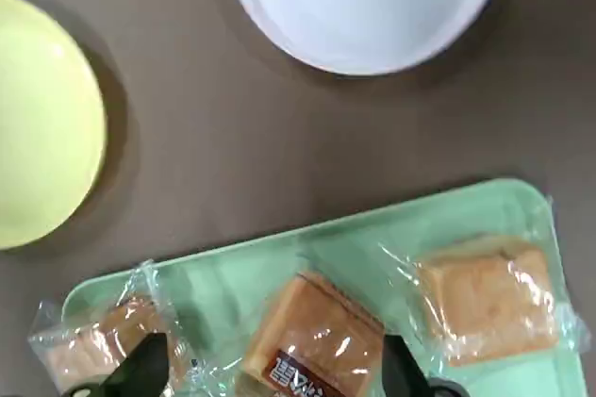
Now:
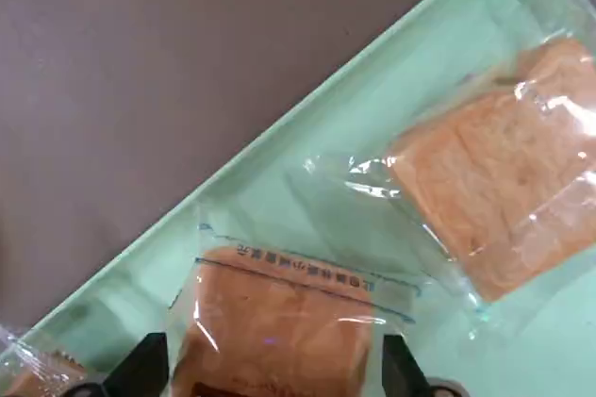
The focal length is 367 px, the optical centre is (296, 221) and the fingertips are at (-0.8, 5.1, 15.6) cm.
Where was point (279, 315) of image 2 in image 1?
[334, 327]
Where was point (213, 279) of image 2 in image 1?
[305, 290]
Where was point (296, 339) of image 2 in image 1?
[339, 345]
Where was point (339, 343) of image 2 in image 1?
[362, 356]
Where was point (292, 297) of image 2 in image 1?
[344, 319]
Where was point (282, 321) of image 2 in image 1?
[335, 330]
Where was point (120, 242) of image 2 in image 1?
[220, 238]
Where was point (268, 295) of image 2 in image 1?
[332, 313]
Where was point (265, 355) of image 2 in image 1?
[321, 346]
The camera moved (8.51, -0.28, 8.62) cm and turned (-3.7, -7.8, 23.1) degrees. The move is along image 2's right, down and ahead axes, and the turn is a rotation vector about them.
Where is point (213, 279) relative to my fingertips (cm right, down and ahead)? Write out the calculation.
In image 1: (305, 290)
Lens distortion: small
With the camera's turn undone = (305, 290) rotated by (3.7, 7.8, -23.1) degrees = (376, 248)
Disparity in x = 376 - 213 = 163 px
Pixels from centre = 376 - 296 = 80 px
Depth = (focal length * move right - pixels from centre * move ahead) / disparity = (367 * 8.51 - 80 * 8.62) / 163 = (3123.17 - 689.6) / 163 = 2433.57 / 163 = 14.9 cm
Right of the camera = (x - centre x) * depth / focal length = (213 - 296) * 14.9 / 367 = -3.4 cm
Down from the camera = (y - centre y) * depth / focal length = (279 - 221) * 14.9 / 367 = 2.4 cm
From the fingertips = (right, down, depth) - fingertips = (-3.4, 2.4, 14.9) - (-0.8, 5.1, 15.6) = (-2.6, -2.7, -0.7) cm
Between the fingers? no
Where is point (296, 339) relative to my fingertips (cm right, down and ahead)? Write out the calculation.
In image 1: (339, 345)
Lens distortion: small
With the camera's turn undone = (339, 345) rotated by (3.7, 7.8, -23.1) degrees = (430, 286)
Disparity in x = 430 - 296 = 134 px
Pixels from centre = 430 - 296 = 134 px
Depth = (focal length * move right - pixels from centre * move ahead) / disparity = (367 * 8.51 - 134 * 8.62) / 134 = (3123.17 - 1155.08) / 134 = 1968.09 / 134 = 14.7 cm
Right of the camera = (x - centre x) * depth / focal length = (296 - 296) * 14.7 / 367 = 0.0 cm
Down from the camera = (y - centre y) * depth / focal length = (339 - 221) * 14.7 / 367 = 4.7 cm
From the fingertips = (right, down, depth) - fingertips = (0.0, 4.7, 14.7) - (-0.8, 5.1, 15.6) = (0.8, -0.4, -0.9) cm
Between the fingers? yes
